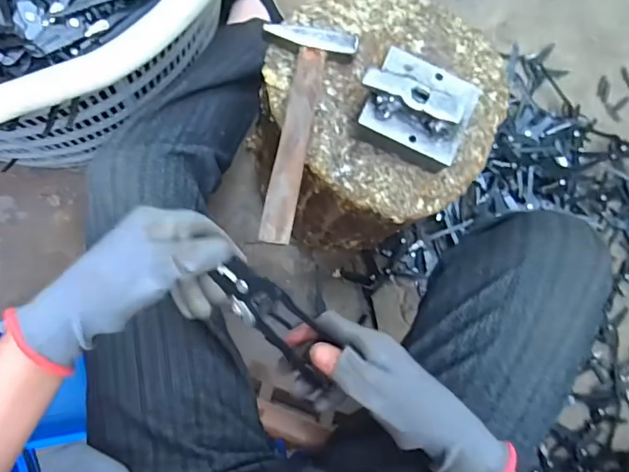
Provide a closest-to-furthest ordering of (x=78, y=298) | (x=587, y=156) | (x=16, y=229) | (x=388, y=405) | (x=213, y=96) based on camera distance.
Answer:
(x=78, y=298), (x=388, y=405), (x=213, y=96), (x=16, y=229), (x=587, y=156)

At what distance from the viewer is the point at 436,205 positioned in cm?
48.2

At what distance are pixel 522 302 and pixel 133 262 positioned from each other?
30.5cm

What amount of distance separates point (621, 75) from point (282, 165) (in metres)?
0.731

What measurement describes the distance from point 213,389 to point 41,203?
51.0 cm

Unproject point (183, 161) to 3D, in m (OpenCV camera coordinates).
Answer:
(-0.140, -0.077, 0.492)

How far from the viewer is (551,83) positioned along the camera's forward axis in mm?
852

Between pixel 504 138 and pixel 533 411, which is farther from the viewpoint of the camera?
pixel 504 138

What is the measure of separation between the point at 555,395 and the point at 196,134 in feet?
1.407

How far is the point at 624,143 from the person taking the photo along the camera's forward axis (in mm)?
843

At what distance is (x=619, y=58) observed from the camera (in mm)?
891

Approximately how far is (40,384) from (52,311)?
56 millimetres

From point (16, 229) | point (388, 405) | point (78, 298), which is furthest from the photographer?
point (16, 229)

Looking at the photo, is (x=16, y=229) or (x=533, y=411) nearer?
(x=533, y=411)

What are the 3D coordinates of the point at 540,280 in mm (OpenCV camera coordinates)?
(177, 37, 403)

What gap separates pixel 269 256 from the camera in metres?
0.770

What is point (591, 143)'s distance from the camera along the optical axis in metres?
0.828

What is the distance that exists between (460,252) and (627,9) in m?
0.751

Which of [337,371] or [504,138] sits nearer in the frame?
[337,371]

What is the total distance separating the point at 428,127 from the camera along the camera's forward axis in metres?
0.442

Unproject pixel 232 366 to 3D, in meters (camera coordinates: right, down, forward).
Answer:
(-0.084, 0.131, 0.466)

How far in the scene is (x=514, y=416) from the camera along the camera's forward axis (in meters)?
0.399

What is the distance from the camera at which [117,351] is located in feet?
1.388
